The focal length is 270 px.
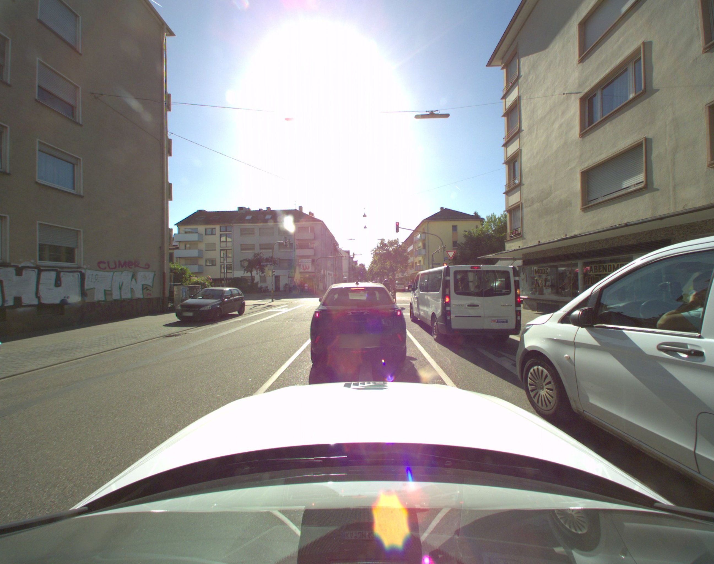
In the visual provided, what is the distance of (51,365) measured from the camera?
5.47m

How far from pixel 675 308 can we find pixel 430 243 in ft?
153

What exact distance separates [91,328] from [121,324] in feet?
2.82

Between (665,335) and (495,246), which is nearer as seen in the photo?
(665,335)

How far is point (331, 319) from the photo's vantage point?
4.57 metres

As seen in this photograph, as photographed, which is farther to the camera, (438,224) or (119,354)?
(438,224)

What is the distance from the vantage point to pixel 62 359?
230 inches

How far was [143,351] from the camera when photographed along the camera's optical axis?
6.41 metres

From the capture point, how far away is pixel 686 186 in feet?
22.2

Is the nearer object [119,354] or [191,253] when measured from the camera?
[119,354]

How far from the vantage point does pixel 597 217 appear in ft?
30.9

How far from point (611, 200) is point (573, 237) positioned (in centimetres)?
154

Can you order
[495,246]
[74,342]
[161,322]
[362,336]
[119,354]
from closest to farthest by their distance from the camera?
1. [362,336]
2. [119,354]
3. [74,342]
4. [161,322]
5. [495,246]

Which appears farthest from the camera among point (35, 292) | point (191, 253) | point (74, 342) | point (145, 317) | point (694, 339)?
point (191, 253)

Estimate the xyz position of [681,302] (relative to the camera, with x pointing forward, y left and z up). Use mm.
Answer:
(1763, -2108, -141)

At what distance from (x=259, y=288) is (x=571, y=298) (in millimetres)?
44794

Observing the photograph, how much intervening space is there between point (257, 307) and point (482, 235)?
1333 inches

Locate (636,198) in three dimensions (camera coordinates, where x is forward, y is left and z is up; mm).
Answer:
(8078, -8298, 2443)

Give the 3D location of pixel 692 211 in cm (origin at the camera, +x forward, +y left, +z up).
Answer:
(583, -721, 148)

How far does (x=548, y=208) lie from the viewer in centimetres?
1189

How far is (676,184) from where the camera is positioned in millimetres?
7034

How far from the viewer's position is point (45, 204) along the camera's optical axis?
9.20 meters

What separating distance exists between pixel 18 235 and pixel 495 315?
1431 centimetres
